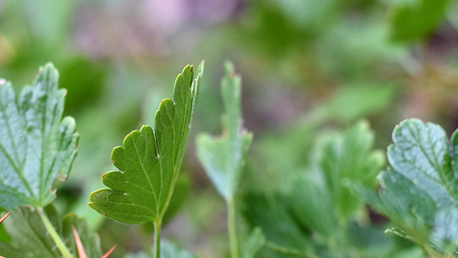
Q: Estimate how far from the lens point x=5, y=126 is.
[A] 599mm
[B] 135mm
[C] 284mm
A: B
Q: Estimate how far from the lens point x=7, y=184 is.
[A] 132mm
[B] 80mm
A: A
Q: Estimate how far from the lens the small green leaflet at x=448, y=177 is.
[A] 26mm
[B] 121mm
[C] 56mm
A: B
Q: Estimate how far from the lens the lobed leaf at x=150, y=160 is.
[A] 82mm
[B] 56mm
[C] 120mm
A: C
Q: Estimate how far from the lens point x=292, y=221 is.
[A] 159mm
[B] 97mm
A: A
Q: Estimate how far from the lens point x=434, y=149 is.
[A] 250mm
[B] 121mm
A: B
